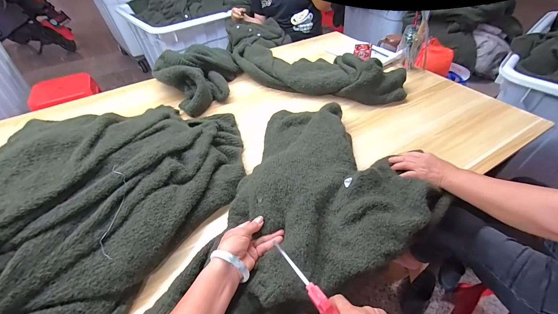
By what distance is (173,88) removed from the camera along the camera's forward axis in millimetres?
886

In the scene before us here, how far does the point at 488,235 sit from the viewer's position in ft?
1.955

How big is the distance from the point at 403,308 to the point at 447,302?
0.600 ft

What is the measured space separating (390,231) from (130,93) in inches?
40.42

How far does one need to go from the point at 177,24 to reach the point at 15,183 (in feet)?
3.857

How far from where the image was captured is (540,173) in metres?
0.920

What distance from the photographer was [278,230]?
47.6cm

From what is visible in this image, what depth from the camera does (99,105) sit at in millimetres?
934

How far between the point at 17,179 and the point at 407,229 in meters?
0.710

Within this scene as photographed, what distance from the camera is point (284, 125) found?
74.4 cm

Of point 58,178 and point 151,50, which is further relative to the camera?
point 151,50

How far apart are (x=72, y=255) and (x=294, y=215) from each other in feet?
1.241

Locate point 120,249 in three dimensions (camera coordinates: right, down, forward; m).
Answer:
(-0.274, 0.160, 0.428)

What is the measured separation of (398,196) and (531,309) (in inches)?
14.07

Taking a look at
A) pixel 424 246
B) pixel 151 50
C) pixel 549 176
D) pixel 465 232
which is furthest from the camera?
pixel 151 50

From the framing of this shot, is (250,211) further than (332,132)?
No

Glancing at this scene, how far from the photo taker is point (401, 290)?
104.7 cm

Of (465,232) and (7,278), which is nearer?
(7,278)

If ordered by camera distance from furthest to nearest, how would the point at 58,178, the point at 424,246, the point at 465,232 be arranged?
the point at 424,246 → the point at 465,232 → the point at 58,178

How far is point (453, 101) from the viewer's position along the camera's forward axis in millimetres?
829

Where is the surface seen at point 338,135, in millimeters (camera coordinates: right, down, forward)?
(151, -54, 624)

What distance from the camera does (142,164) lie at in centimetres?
51.4

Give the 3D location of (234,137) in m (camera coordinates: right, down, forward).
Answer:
(-0.126, -0.056, 0.702)
